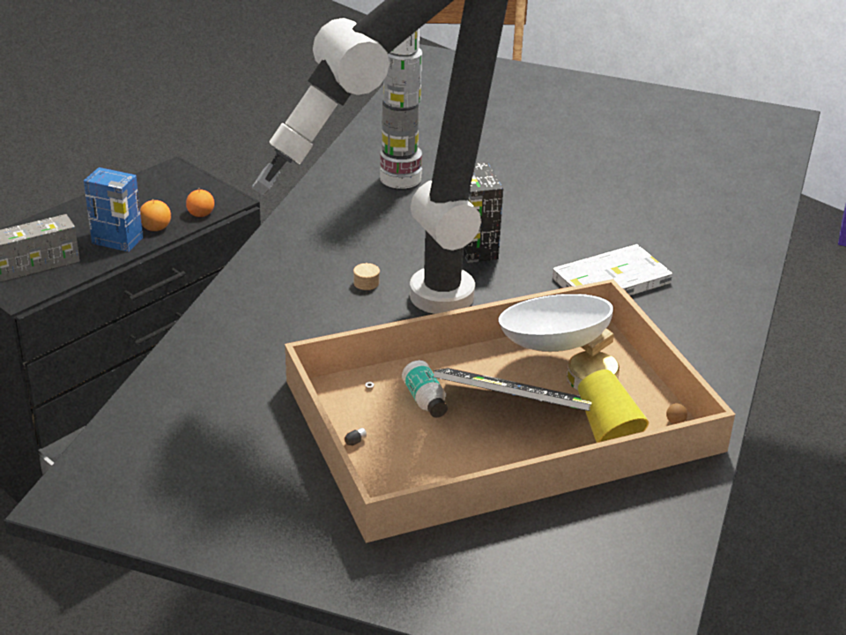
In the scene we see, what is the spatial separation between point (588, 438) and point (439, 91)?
1.26 m

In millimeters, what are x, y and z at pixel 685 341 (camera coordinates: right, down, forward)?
(457, 42, 2358)

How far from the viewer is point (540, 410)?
86.07 inches

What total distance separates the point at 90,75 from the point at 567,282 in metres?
3.27

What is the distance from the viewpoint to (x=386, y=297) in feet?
8.02

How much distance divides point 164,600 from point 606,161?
137.4 centimetres

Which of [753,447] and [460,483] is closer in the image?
[460,483]

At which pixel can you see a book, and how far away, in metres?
(512, 388), 2.055 metres

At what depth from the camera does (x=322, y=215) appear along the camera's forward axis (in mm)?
2675

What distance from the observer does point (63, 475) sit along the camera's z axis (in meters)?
2.03

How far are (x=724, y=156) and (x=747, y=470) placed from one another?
2.990 ft

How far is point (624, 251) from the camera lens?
2552 mm

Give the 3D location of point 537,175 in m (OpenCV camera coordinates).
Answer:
(0.239, -0.296, 2.830)

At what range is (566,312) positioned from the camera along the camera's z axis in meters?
2.30

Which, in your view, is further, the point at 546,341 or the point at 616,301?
the point at 616,301

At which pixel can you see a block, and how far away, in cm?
[263, 183], 211.6 cm

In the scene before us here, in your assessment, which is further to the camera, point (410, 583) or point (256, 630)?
point (256, 630)

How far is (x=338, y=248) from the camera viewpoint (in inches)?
101.47

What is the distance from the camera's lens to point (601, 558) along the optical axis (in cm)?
192.1
